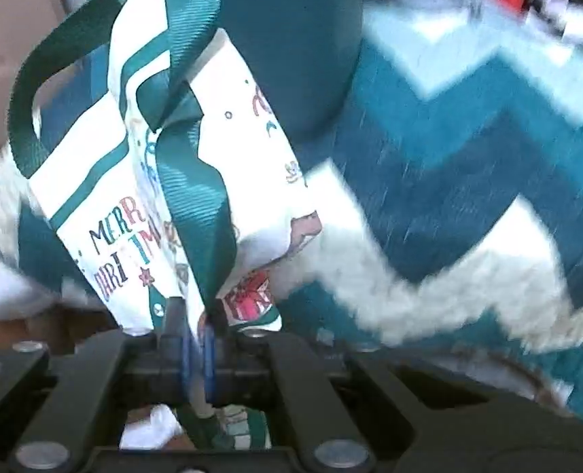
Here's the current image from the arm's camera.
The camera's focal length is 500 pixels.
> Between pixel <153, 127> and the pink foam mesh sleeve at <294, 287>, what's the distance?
pink foam mesh sleeve not found
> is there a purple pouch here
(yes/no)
no
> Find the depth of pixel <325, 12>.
12.8 in
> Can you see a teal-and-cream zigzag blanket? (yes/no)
yes
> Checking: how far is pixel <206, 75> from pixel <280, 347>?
3.1 in
